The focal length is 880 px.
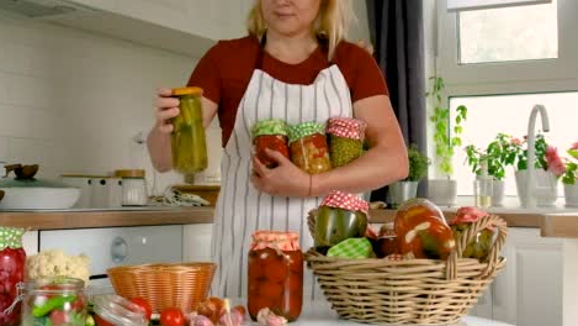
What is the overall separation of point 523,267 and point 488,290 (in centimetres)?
16

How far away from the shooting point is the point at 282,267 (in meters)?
1.20

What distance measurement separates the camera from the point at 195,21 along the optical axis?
3307 millimetres

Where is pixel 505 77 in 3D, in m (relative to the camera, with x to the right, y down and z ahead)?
(0.99, -0.39, 4.04)

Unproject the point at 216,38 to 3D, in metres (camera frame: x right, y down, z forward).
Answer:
(-0.28, -0.48, 3.43)

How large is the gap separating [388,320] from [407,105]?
109 inches

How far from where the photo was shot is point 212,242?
6.84 feet

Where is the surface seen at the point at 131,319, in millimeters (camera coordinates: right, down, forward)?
(-205, 202, 1135)

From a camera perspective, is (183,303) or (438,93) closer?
(183,303)

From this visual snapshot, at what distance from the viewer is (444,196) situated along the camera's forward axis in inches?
156

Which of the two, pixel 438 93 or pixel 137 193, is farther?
pixel 438 93

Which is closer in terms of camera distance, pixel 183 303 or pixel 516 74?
pixel 183 303

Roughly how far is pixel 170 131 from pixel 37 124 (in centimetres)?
168

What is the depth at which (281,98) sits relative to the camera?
2019mm

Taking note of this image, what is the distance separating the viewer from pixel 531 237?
3.06 metres

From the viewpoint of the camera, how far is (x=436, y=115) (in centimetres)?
414

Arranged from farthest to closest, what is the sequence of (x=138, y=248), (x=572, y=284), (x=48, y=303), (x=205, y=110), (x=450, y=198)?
(x=450, y=198), (x=138, y=248), (x=205, y=110), (x=572, y=284), (x=48, y=303)

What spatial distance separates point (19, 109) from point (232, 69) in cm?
127

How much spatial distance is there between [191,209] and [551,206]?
1.64m

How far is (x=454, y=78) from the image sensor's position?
13.7 feet

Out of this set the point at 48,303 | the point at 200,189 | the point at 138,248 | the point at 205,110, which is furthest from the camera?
the point at 200,189

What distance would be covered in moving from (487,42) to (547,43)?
277 mm

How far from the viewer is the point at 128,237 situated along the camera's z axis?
262 cm
